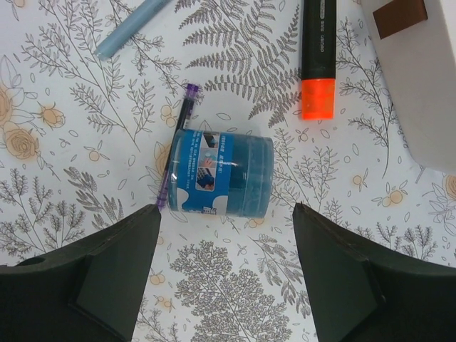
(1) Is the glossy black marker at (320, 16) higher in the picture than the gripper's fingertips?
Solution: yes
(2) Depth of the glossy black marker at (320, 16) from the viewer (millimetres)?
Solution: 212
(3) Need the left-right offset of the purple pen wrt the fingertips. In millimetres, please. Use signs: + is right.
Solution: -28
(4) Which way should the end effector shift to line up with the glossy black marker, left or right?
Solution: right
